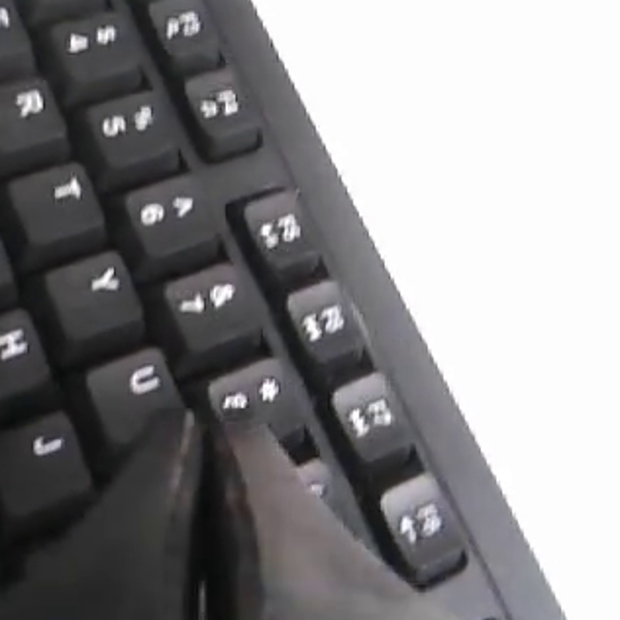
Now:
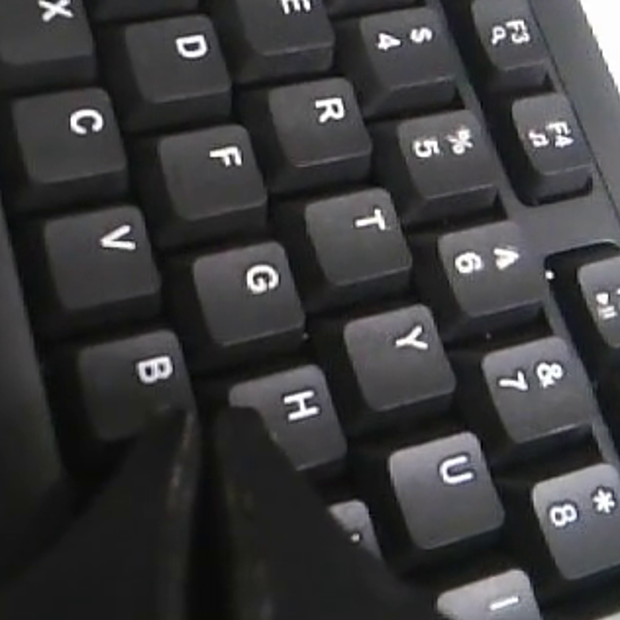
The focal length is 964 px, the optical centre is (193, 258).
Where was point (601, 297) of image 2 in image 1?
[265, 229]
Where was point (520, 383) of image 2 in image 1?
[198, 304]
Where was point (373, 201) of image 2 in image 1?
[70, 172]
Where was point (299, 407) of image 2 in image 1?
[8, 345]
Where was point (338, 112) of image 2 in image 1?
[37, 105]
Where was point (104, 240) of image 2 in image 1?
out of view
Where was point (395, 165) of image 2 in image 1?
[89, 143]
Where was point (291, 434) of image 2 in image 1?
[2, 366]
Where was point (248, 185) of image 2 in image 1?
out of view
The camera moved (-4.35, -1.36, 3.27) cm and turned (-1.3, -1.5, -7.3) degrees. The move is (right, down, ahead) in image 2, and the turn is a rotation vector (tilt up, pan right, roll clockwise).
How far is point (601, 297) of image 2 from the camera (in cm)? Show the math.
In image 1: (265, 229)
Lens distortion: small
Corrected for the turn = (265, 229) rotated by (1.3, 1.5, 7.3) degrees = (295, 218)
Shift in x = 295 - 601 = -306 px
Pixels from centre = 295 - 193 = 102 px
Depth = (focal length · move right - pixels from centre · move ahead) / shift = (964 · (-4.35) - 102 · 3.27) / (-306) = (-4193.4 - 333.54) / (-306) = -4526.94 / (-306) = 14.8 cm
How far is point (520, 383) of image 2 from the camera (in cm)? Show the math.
In image 1: (198, 304)
Lens distortion: small
Corrected for the turn = (198, 304) rotated by (1.3, 1.5, 7.3) degrees = (219, 284)
Shift in x = 219 - 520 = -301 px
Pixels from centre = 219 - 193 = 26 px
Depth = (focal length · move right - pixels from centre · move ahead) / shift = (964 · (-4.35) - 26 · 3.27) / (-301) = (-4193.4 - 85.02) / (-301) = -4278.42 / (-301) = 14.2 cm
